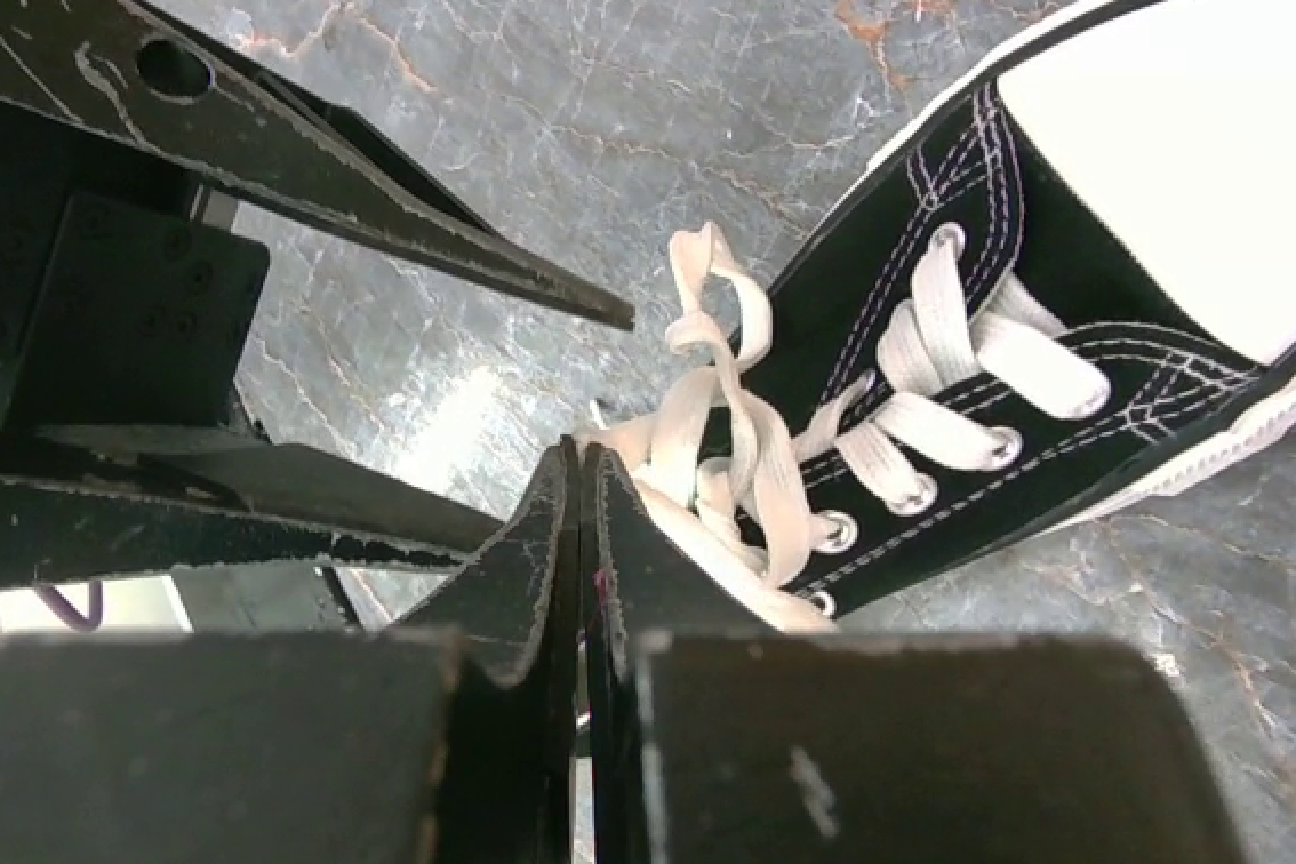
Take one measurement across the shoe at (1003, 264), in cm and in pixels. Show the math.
Physical size ≈ 8.7 cm
Edge pixels: (922, 115), (1132, 501)
Apparent size = √((1132 - 922)² + (501 - 115)²) = 439 px
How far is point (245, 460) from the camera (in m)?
0.16
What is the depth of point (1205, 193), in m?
0.14
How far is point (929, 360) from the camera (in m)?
0.17
